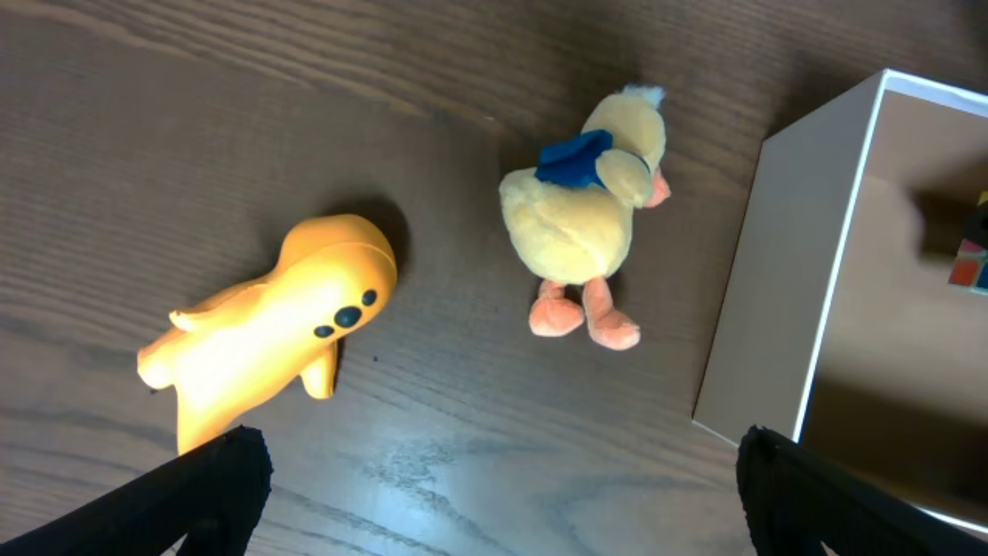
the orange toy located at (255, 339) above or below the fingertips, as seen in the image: above
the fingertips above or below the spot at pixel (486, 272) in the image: below
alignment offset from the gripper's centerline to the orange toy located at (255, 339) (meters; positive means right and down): [-0.119, 0.063]
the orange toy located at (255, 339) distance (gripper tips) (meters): 0.191
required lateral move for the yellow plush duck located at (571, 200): right
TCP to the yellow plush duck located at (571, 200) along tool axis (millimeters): 177
